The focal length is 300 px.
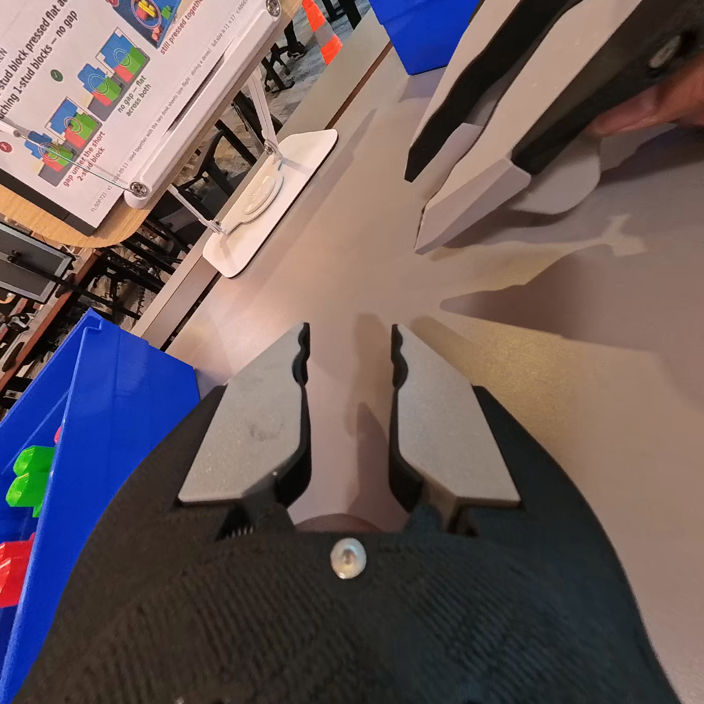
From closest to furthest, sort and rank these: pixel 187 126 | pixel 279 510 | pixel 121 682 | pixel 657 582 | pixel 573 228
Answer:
1. pixel 121 682
2. pixel 279 510
3. pixel 657 582
4. pixel 573 228
5. pixel 187 126

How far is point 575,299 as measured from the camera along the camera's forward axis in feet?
0.456

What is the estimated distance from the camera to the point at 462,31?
0.814 ft

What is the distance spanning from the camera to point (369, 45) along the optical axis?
0.426 meters

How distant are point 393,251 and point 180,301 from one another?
1.172 feet

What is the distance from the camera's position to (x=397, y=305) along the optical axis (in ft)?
0.654

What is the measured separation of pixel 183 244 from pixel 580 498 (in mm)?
1943

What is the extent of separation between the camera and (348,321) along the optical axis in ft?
0.721

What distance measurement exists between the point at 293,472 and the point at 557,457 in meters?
0.110

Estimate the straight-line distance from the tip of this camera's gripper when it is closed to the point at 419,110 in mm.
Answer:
260

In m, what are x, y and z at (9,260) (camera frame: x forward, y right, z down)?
(1.204, -1.396, -0.373)

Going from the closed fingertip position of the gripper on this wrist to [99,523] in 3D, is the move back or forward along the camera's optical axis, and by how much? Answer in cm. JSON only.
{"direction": "back", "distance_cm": 9.4}

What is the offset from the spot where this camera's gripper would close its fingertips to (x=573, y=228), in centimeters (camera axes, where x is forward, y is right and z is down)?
(0.1, 11.5, -5.0)

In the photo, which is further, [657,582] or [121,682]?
[657,582]

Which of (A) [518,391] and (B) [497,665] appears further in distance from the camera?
(A) [518,391]

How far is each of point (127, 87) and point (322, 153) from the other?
19.0 centimetres

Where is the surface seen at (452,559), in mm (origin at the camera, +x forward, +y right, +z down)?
(50, 17, 35)

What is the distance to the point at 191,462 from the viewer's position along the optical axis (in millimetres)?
70

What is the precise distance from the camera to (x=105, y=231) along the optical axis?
0.848 feet

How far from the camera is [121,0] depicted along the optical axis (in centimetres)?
21.6

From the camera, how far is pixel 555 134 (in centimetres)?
9.0

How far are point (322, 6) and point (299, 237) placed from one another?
5.576 metres

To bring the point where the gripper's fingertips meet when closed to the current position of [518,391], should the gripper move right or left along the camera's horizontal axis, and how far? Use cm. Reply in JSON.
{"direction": "right", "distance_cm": 7.8}

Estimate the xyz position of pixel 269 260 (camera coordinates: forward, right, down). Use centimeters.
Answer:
(32.9, -9.2, -10.2)

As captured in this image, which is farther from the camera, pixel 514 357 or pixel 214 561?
pixel 514 357

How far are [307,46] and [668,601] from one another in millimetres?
5399

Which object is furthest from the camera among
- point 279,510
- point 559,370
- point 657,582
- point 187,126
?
point 187,126
